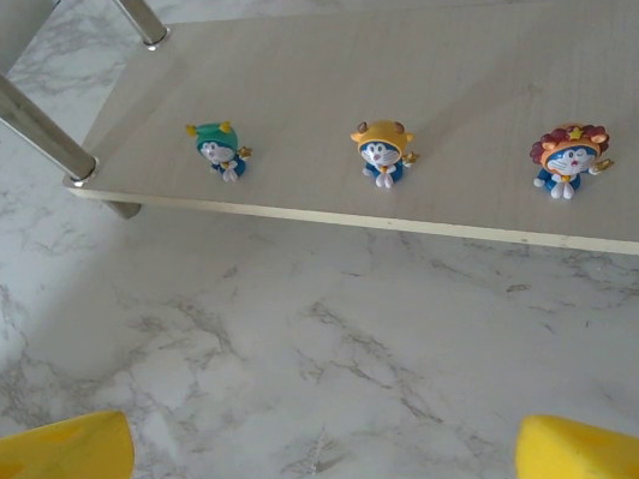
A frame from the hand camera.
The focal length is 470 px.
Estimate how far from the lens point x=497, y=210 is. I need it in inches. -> Approximately 11.3 in.
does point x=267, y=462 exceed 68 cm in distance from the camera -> No.
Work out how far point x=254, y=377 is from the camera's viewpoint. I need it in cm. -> Approximately 34.9 cm.
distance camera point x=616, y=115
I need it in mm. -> Approximately 296 mm.
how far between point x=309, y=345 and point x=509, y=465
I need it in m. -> Approximately 0.153 m.
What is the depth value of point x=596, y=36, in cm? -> Approximately 32.9 cm.
